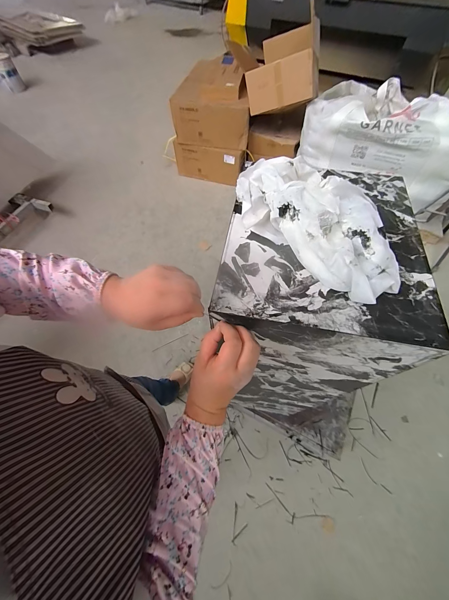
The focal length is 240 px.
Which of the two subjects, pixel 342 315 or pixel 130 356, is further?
pixel 130 356

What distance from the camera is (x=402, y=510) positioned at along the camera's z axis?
3.225ft

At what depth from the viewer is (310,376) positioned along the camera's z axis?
49.3 cm

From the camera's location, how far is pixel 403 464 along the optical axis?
1.07 metres

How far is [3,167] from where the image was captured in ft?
5.18

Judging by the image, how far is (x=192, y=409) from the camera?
0.33 m

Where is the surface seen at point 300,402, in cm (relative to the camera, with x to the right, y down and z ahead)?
(24.0, 32.2, 75.4)

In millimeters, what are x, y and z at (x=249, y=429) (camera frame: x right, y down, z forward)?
(126, 648, 1199)

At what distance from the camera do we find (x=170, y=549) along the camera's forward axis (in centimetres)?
26.3

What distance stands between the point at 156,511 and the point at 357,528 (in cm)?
115.5

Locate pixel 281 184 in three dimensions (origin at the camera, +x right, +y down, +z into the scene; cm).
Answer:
(7.9, -16.0, 33.2)

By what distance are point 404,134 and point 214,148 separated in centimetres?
126.1

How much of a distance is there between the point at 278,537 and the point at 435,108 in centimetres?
221.7

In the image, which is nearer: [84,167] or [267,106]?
[267,106]

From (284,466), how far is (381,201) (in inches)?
46.34

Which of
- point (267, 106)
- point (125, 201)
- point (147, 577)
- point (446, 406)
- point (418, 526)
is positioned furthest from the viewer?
point (125, 201)

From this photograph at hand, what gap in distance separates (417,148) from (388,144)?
14.7 centimetres

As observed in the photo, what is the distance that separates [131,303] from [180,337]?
1156 mm

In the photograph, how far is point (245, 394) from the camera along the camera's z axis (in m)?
0.80

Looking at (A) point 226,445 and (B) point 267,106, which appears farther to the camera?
(B) point 267,106

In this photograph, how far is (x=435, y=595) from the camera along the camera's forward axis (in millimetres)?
823

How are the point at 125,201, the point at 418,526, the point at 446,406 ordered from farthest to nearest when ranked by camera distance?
the point at 125,201 → the point at 446,406 → the point at 418,526

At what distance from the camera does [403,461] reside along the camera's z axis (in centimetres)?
107.4
